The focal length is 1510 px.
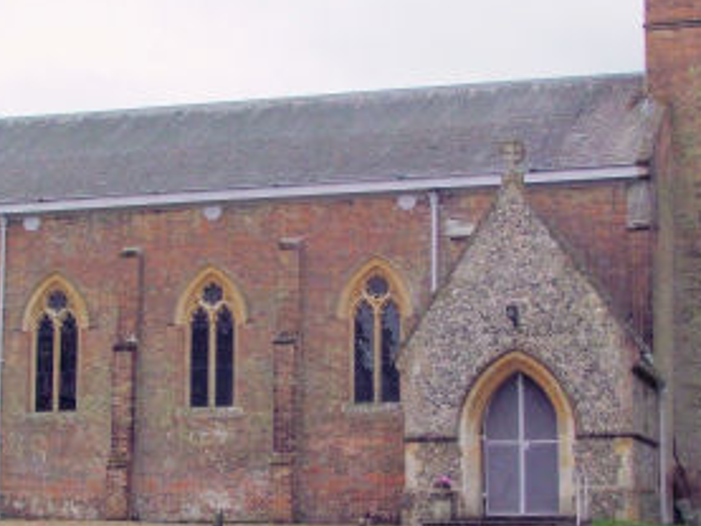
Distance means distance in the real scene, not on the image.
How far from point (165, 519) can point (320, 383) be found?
4.65 meters

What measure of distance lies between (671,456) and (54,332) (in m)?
14.6

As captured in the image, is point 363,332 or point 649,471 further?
point 363,332

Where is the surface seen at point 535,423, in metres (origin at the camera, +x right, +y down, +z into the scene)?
(3.62, 3.15, 29.47)

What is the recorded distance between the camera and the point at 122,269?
115 ft

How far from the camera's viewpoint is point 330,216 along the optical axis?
33.9 meters

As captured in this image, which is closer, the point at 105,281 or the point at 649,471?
the point at 649,471

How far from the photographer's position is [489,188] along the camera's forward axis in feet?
107

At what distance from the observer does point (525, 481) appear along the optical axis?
29399mm

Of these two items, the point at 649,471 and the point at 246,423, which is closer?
the point at 649,471

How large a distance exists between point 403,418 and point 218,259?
22.1ft

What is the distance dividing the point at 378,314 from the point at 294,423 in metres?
3.03

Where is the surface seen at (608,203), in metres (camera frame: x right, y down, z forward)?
(5.37, -1.23, 31.52)

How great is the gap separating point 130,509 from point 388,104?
11755 millimetres

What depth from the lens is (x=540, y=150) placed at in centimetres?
3313

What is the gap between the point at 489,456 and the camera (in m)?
29.6

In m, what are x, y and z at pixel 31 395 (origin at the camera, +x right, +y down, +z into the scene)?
(-7.53, 3.14, 35.48)

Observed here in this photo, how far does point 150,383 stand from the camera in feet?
113

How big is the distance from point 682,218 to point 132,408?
12.9 m

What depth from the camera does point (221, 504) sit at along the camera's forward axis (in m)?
33.3

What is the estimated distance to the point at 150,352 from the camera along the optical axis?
114ft
